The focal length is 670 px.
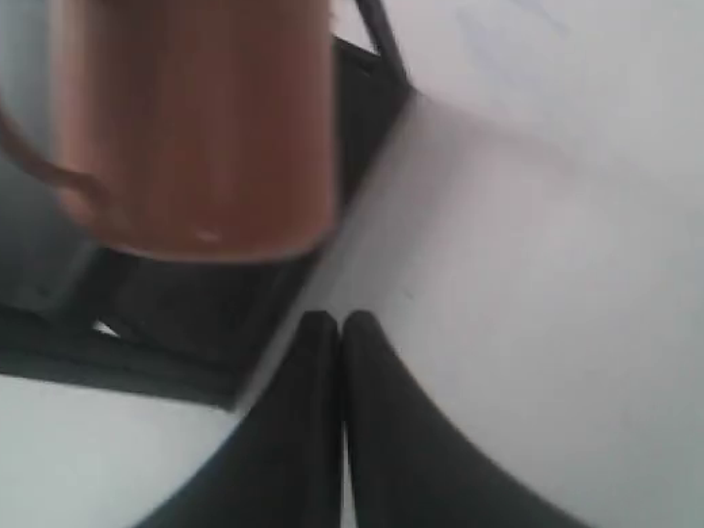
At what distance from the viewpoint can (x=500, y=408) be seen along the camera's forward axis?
0.37 m

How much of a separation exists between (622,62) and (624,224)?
4.26 inches

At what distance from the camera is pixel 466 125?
0.43 m

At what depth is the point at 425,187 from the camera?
417 millimetres

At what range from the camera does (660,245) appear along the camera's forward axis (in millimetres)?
375

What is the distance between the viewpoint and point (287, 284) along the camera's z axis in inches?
16.10

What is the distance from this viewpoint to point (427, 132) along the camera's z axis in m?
0.43

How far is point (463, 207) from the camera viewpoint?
40.7cm

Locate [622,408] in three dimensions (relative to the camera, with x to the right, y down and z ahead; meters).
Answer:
(0.137, 0.073, 0.354)

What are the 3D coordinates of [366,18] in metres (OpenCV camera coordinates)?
(0.008, -0.139, 0.370)

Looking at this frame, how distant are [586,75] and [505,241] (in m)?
0.12

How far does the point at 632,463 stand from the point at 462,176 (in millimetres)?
181

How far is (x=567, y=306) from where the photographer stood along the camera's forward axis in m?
0.38

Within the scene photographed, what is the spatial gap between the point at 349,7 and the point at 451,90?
0.347ft

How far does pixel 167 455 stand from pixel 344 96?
9.92 inches

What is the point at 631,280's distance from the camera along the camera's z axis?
0.37m

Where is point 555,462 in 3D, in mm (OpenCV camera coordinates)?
(103, 100, 352)

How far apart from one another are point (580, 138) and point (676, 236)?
78 mm
